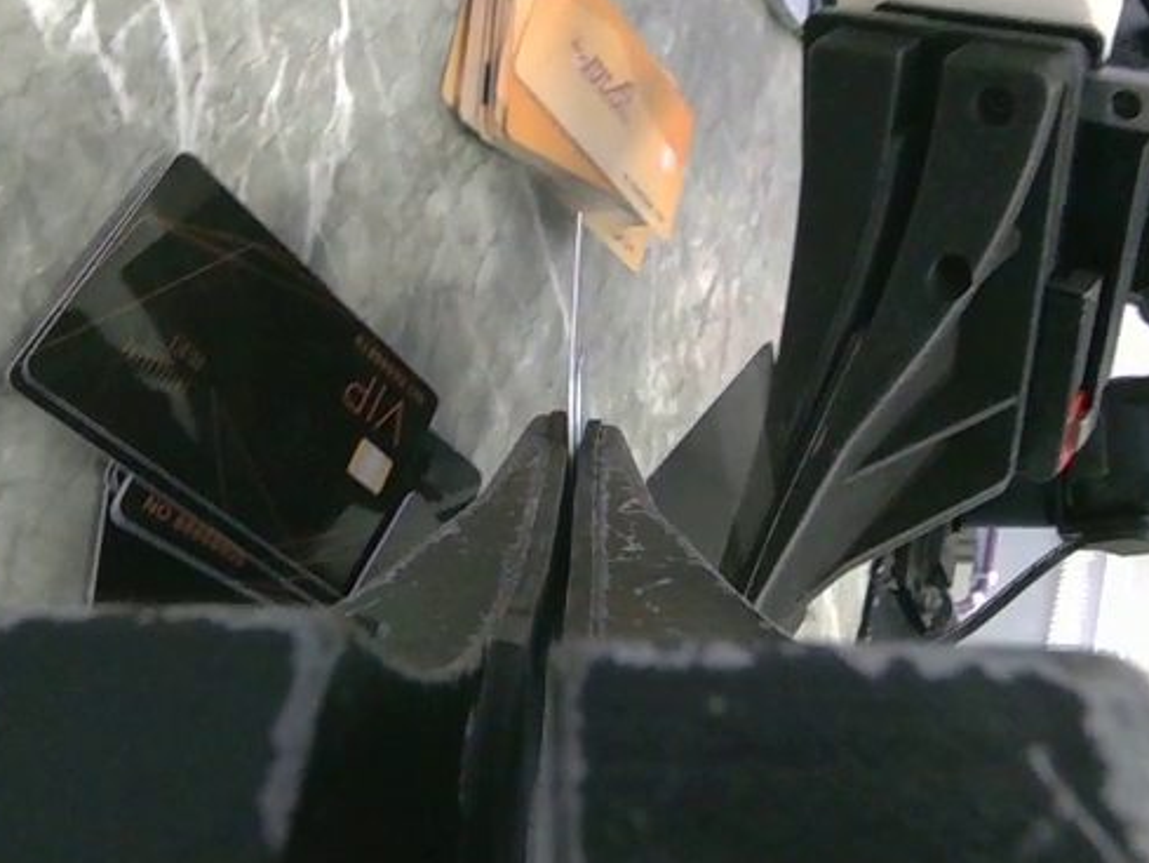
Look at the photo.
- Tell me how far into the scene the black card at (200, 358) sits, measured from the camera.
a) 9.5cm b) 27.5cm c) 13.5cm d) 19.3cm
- d)
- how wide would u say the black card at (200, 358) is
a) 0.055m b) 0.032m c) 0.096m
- a)
